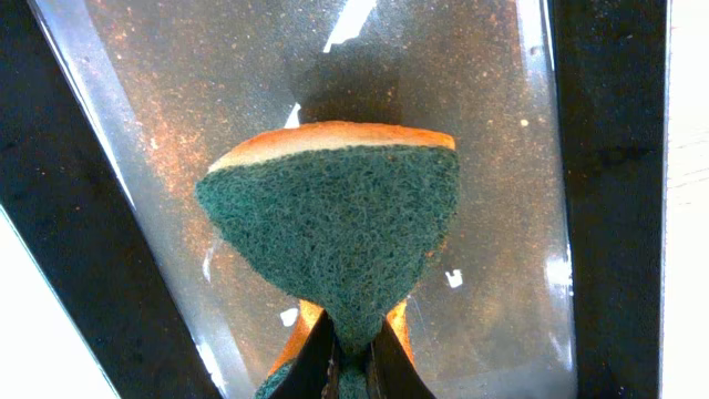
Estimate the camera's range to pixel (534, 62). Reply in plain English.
The distance from the camera to pixel (534, 62) is 12.6 centimeters.
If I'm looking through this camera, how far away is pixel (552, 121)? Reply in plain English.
Pixel (552, 121) has a depth from the camera of 13.3 centimeters.
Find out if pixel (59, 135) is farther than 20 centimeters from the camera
No
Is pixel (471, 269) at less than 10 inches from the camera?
Yes
